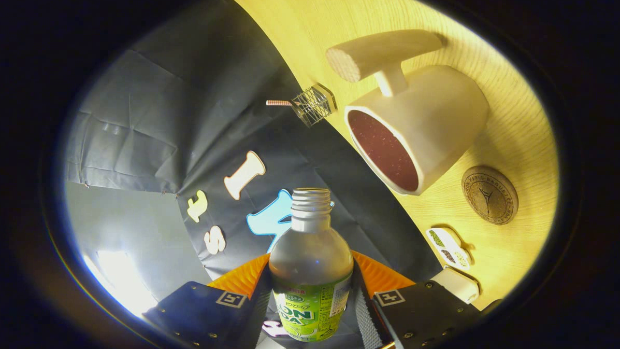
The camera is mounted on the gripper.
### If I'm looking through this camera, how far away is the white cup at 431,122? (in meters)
0.057 m

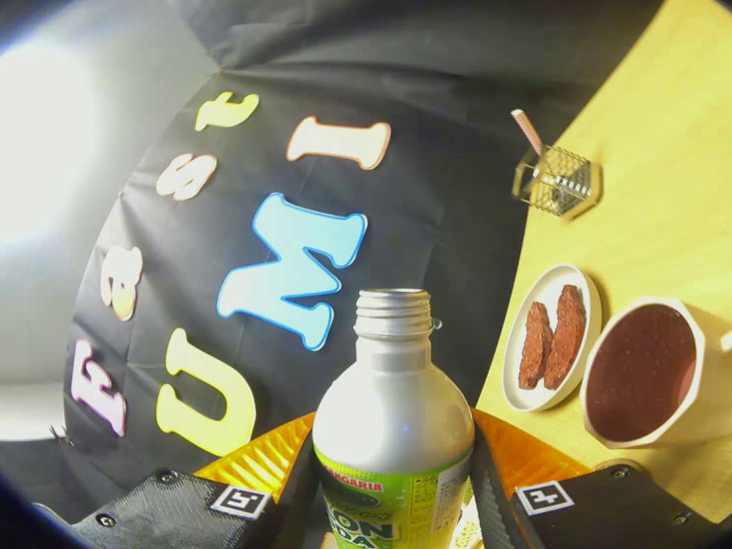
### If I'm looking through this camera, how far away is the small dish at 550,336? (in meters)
0.299 m

